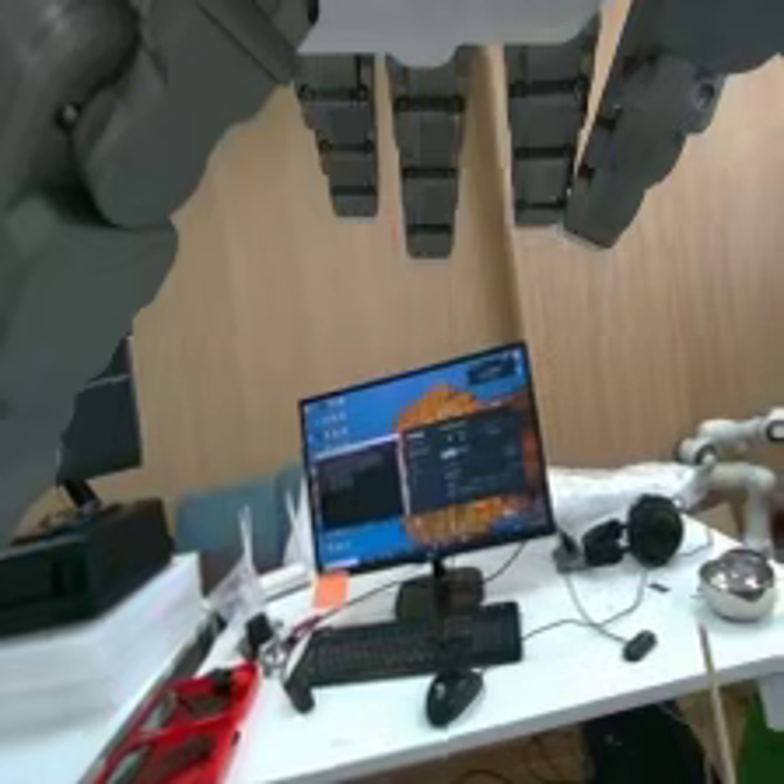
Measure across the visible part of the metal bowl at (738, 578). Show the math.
Physical size ~ 10.6 cm
Edge pixels: (738, 551), (738, 617)
Apparent size = 617 - 551 = 66 px
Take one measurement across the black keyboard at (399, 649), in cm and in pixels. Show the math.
Physical size ~ 42.9 cm
Edge pixels: (301, 664), (519, 631)
Apparent size = sqrt((519 - 301)**2 + (664 - 631)**2) = 220 px
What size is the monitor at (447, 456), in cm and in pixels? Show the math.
Physical size ~ 53.7 cm
Edge pixels: (310, 478), (542, 441)
Apparent size = sqrt((542 - 310)**2 + (478 - 441)**2) = 235 px
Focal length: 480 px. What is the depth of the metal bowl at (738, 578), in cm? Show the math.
Distance from the camera = focal length * physical size / apparent size = 480 * 10.6 / 66 = 77.1 cm
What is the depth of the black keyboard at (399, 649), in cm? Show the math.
Distance from the camera = focal length * physical size / apparent size = 480 * 42.9 / 220 = 93.6 cm
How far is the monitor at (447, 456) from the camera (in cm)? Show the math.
Distance from the camera = focal length * physical size / apparent size = 480 * 53.7 / 235 = 109.7 cm
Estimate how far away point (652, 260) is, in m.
2.592
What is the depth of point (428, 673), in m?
0.853
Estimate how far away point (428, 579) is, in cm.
116.6
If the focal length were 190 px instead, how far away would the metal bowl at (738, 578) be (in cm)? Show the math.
Distance from the camera = focal length * physical size / apparent size = 190 * 10.6 / 66 = 30.5 cm
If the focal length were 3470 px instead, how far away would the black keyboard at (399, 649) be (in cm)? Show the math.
Distance from the camera = focal length * physical size / apparent size = 3470 * 42.9 / 220 = 676.6 cm
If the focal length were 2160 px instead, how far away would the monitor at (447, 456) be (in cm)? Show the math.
Distance from the camera = focal length * physical size / apparent size = 2160 * 53.7 / 235 = 493.6 cm
